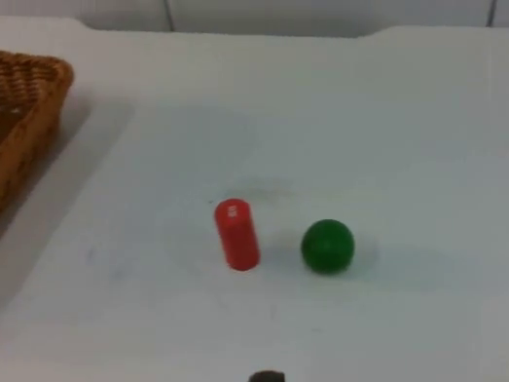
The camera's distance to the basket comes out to 60.6 centimeters.
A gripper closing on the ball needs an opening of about 4.2 centimeters.
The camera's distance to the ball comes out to 46.1 centimeters.
